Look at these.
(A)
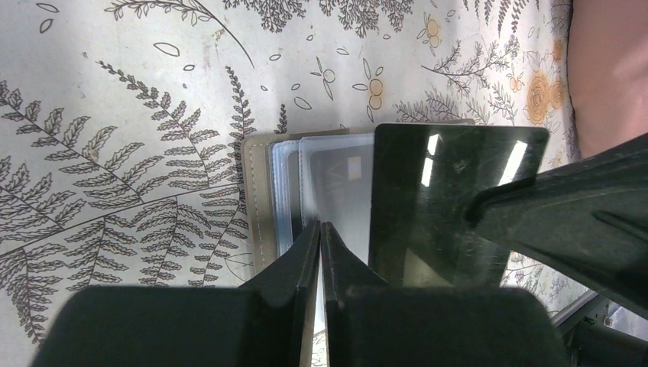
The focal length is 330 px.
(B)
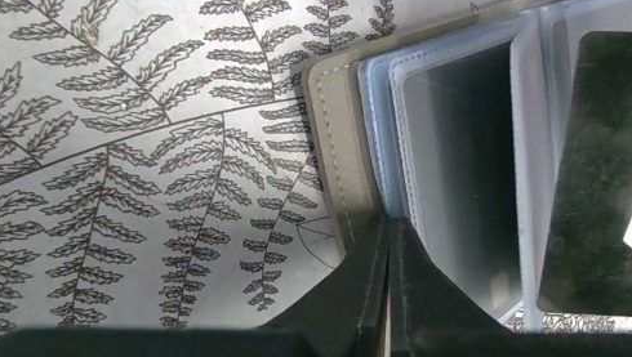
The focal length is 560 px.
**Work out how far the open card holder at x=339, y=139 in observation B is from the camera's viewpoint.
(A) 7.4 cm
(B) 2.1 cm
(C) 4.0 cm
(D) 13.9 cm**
(D)

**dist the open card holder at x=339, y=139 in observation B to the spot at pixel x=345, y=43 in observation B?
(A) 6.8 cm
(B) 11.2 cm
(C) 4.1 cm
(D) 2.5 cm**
(D)

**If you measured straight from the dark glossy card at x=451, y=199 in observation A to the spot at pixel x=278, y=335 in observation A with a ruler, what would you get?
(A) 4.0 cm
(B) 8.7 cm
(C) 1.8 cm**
(B)

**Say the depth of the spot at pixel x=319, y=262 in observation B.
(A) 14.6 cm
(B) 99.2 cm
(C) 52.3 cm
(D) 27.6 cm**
(A)

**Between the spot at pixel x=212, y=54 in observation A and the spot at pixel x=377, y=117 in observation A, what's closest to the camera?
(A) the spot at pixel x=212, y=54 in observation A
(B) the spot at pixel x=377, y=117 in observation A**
(A)

